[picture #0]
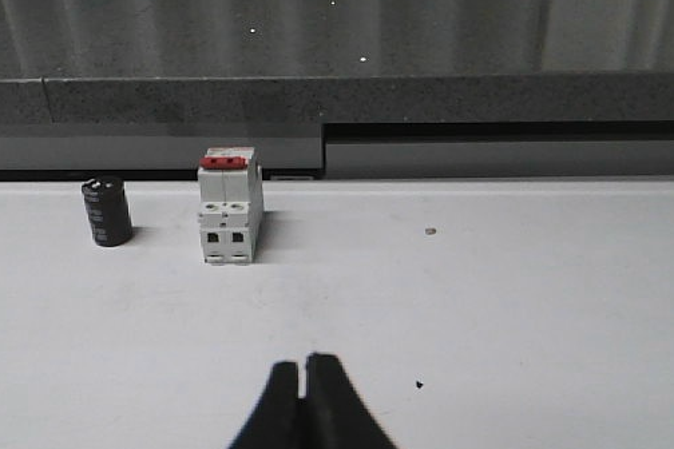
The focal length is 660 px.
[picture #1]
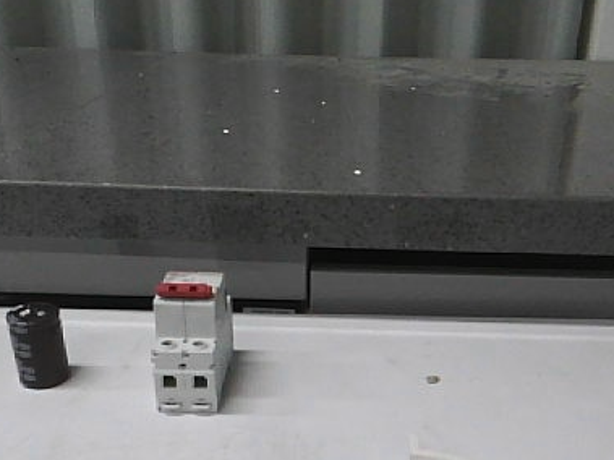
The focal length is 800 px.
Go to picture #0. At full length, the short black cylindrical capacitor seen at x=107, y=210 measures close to 5.3 centimeters.
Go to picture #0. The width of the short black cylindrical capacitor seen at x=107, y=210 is 2.8 centimeters.
